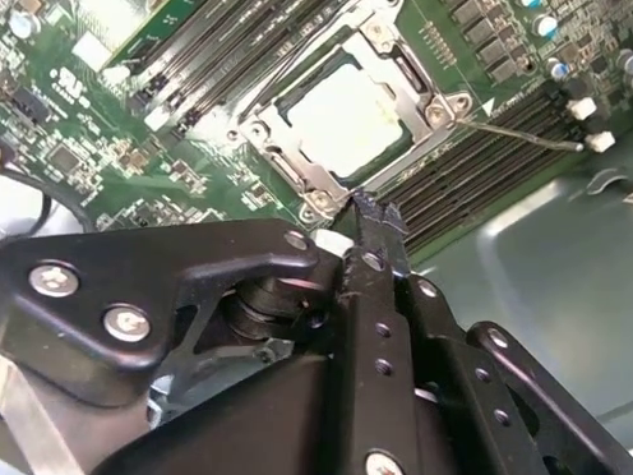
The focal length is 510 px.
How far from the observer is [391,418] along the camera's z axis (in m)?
0.071

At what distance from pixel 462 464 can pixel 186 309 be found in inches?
2.14

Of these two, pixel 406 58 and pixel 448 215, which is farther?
pixel 448 215

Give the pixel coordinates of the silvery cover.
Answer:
(403, 40)

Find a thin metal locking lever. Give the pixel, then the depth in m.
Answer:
(530, 138), 0.238 m

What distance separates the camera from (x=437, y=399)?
91 millimetres

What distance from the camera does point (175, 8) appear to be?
196mm

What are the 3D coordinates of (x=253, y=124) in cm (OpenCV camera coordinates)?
(-2.9, -5.2, 23.6)

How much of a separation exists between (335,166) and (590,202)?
0.396 ft

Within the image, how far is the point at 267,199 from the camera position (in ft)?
0.866

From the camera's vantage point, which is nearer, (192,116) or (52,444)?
(52,444)

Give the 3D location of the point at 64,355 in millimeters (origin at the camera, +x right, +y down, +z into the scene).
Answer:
(-32, 15, 65)

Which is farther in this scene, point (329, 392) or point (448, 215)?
point (448, 215)

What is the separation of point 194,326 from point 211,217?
181 mm

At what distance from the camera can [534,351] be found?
7.66 inches

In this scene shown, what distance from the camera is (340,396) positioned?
0.073 metres

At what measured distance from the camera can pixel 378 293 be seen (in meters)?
0.112

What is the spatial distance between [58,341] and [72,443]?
1.3 cm

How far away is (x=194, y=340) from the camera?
0.318 ft
